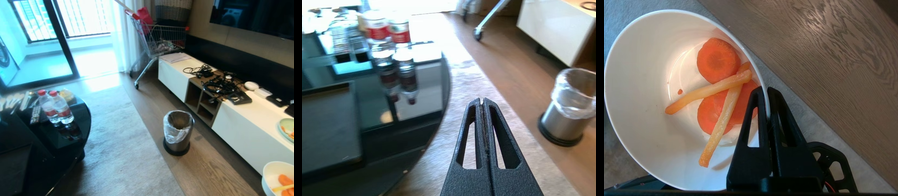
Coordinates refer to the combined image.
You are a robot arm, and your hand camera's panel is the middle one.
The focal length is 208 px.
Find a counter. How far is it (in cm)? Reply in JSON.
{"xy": [412, 126], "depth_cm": 47.2}
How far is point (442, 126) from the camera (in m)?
1.046
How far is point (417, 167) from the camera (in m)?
0.886
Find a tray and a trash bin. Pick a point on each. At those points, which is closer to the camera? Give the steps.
Tray: pixel (304, 132), depth ≈ 44.2 cm
Trash bin: pixel (575, 103), depth ≈ 81.8 cm
Depths: 44.2 < 81.8
Closer: tray
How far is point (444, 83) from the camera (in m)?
0.579
